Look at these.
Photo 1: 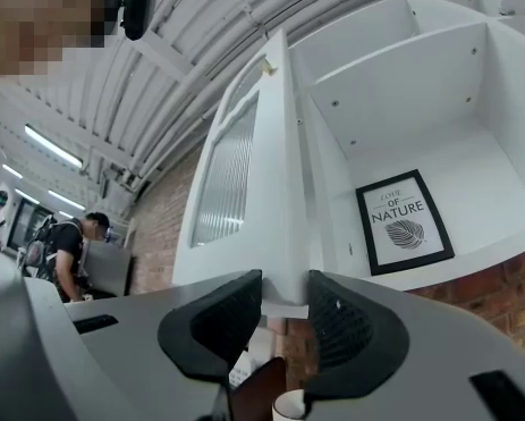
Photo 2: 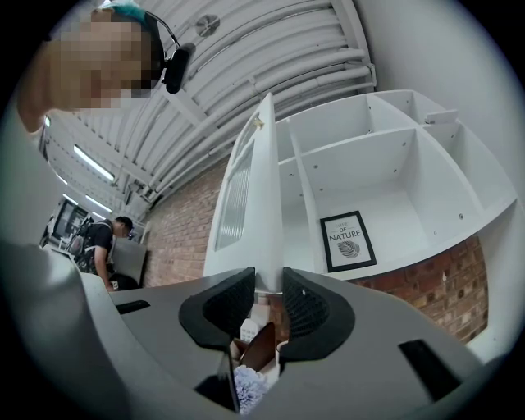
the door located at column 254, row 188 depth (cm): 15.9
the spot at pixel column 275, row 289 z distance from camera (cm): 10.2
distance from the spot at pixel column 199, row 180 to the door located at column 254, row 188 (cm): 162.3
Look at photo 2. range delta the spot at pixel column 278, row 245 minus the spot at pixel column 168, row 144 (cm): -141.1
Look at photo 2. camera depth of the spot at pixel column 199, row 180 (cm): 148.4
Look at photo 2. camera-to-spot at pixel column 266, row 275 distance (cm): 10.8
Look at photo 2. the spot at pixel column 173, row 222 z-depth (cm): 132.8
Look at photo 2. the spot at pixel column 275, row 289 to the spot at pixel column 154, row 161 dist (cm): 285.1
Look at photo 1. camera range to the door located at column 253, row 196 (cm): 15.2
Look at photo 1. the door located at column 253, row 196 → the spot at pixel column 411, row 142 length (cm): 41.7
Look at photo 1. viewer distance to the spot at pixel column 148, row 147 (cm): 193.2
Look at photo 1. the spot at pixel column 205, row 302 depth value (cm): 7.2
